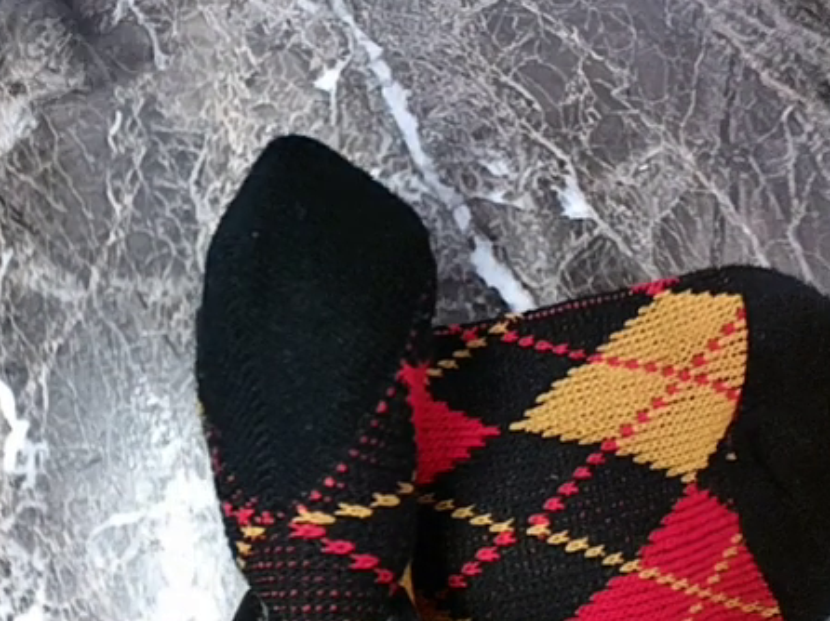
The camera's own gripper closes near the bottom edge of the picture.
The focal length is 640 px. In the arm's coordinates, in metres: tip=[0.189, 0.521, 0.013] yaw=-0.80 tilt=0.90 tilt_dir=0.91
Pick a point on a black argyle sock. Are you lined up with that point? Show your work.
Black argyle sock: at (583, 499)
Spot straight below the gripper: (336, 614)
Offset right in the image ≈ 0.043 m
Offset up in the image ≈ 0.017 m
Image right, in the arm's axes = (cos(yaw), sin(yaw)) = (cos(-0.80), sin(-0.80)) = (0.697, -0.717)
Image up, in the arm's axes = (-sin(yaw), cos(yaw)) = (0.717, 0.697)
Move = offset right × image right + offset up × image up = 0.043 × (0.697, -0.717) + 0.017 × (0.717, 0.697) = (0.042, -0.019) m
Target = tip + move = (0.189, 0.521) + (0.042, -0.019) = (0.231, 0.502) m
Length of the move = √(0.042² + (-0.019)²) = 0.046 m
Lined up (within 0.02 m)? 0.046 ≥ 0.02, so no
